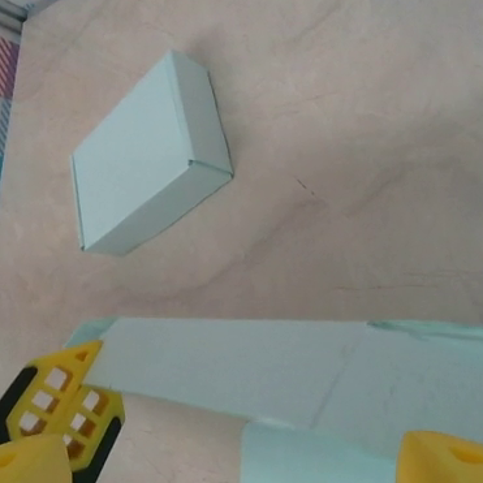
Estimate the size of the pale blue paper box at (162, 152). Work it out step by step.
Physical span ≈ 16.4 cm
Edges: (80, 235), (214, 101)
Apparent span = √((214 − 80)² + (235 − 101)²) = 190 px
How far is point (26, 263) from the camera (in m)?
0.612
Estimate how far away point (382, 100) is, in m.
0.303
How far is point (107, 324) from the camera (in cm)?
26.9
